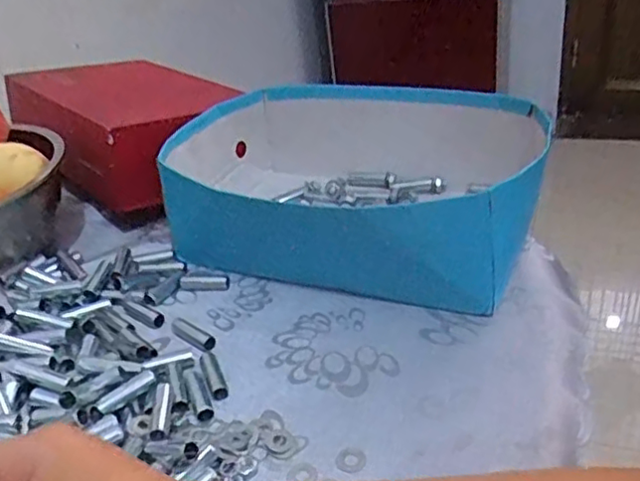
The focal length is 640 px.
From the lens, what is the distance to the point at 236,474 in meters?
0.354

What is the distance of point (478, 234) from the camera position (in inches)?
17.08

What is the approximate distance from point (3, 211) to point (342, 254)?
11.61 inches

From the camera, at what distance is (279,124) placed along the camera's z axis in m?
0.673

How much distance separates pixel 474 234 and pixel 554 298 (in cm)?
9.3

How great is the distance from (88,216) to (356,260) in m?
0.331

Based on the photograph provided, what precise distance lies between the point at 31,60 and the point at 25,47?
22mm

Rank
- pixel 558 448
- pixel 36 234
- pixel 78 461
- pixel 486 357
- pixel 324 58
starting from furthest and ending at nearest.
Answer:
pixel 324 58, pixel 36 234, pixel 486 357, pixel 558 448, pixel 78 461

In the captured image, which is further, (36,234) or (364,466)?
(36,234)

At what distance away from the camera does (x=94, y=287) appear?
52.1 cm

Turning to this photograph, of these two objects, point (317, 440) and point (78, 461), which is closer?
point (78, 461)

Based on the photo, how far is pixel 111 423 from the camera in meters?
0.379

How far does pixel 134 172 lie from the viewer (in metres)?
0.588

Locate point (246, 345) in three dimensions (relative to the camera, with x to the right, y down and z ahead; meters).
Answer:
(-0.052, 0.076, 0.458)

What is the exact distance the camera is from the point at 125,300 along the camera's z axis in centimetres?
51.0

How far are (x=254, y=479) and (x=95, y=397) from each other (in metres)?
0.118

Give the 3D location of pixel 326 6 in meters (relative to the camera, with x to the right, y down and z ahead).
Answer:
(0.021, -0.717, 1.988)

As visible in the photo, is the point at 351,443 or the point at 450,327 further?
the point at 450,327

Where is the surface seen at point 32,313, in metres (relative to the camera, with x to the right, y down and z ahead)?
(-0.209, 0.053, 0.467)

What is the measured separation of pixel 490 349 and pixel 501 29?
1.821 m

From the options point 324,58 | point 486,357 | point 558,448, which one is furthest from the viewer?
point 324,58

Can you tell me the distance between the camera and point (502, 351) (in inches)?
16.80

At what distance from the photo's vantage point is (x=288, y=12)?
192.9 cm
